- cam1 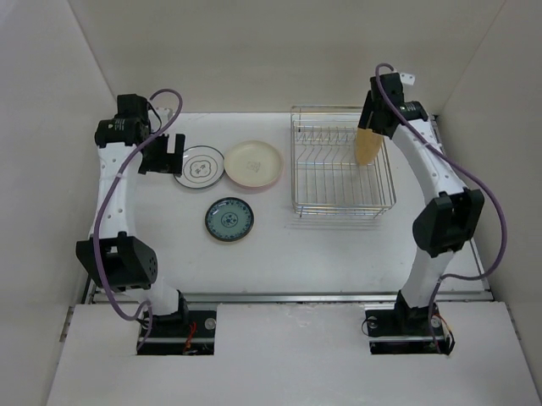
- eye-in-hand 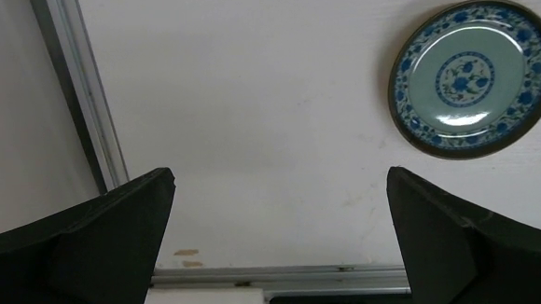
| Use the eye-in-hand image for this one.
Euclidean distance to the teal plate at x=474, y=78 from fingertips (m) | 0.267 |
